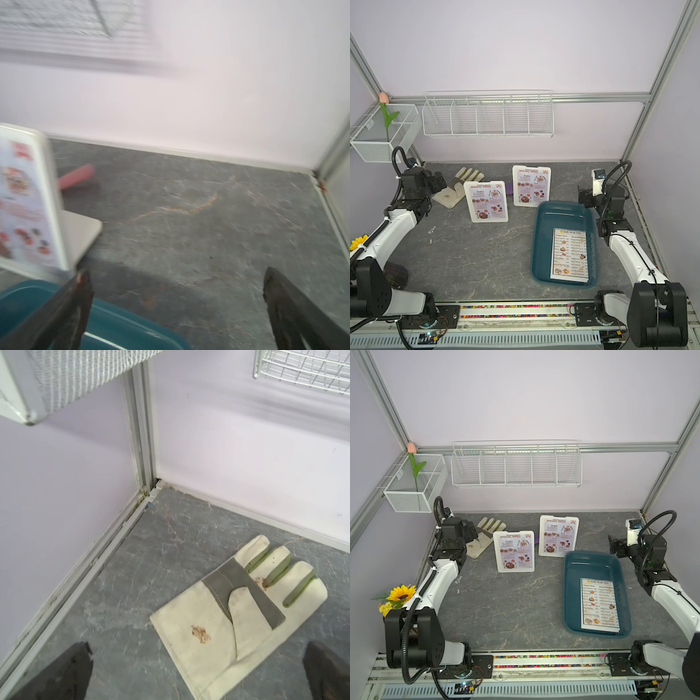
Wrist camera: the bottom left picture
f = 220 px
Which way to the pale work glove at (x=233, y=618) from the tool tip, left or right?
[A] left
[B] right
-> [B]
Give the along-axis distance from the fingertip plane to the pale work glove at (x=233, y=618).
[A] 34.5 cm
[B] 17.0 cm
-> [B]
